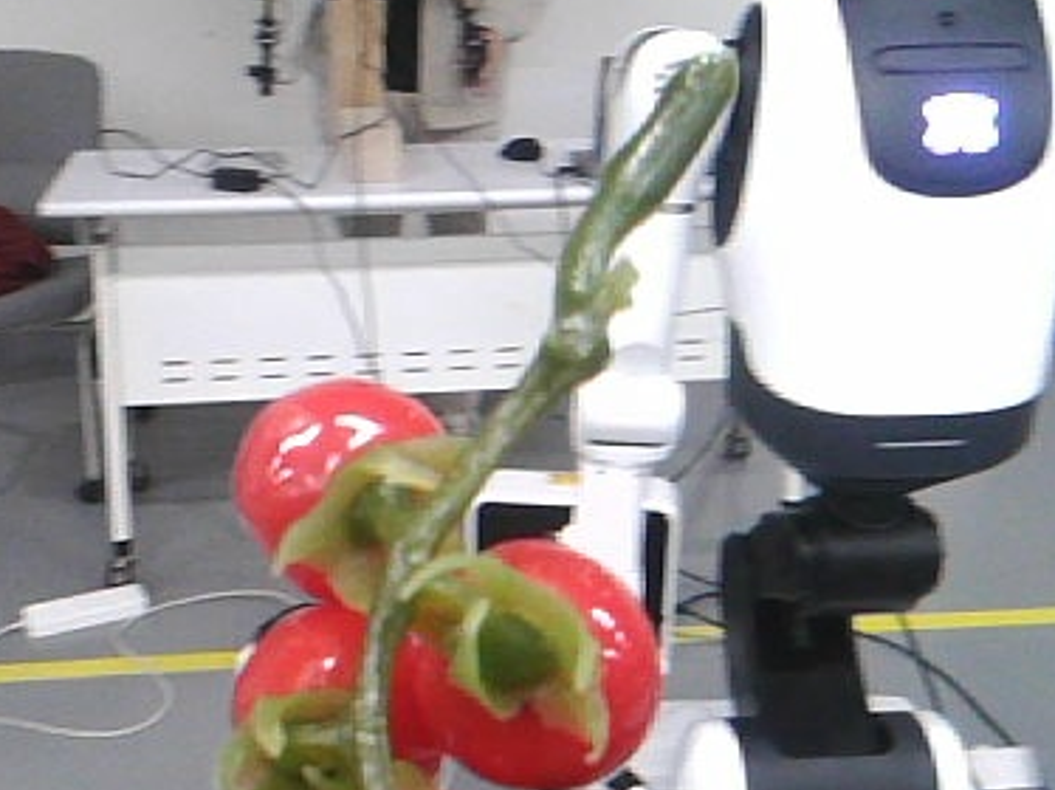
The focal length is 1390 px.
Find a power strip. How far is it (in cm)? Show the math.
Location: (114, 602)
Edge pixels: (20, 623), (148, 598)
Size in pixels = sqrt((148 - 20)**2 + (623 - 598)**2) = 130 px
Physical size ~ 24.2 cm
Depth = focal length * physical size / size in pixels = 1390 * 24.2 / 130 = 258.8 cm
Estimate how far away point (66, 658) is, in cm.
258.1
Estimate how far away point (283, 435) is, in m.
0.13
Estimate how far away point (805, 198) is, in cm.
119.7
